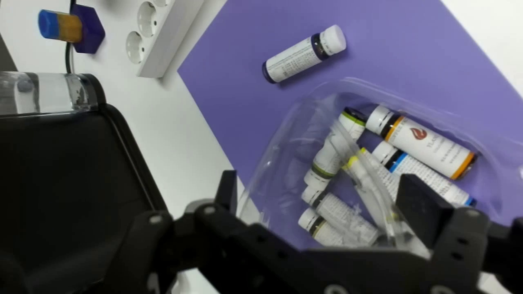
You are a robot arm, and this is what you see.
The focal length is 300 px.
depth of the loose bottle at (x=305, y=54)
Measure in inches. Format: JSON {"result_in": 10.6}
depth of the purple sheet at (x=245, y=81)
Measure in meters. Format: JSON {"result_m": 0.340}
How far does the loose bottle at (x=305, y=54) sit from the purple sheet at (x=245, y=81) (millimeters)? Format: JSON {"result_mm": 91}
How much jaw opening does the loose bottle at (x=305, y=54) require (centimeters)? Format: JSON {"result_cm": 2.5}
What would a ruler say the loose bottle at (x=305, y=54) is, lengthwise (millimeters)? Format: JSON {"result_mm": 82}
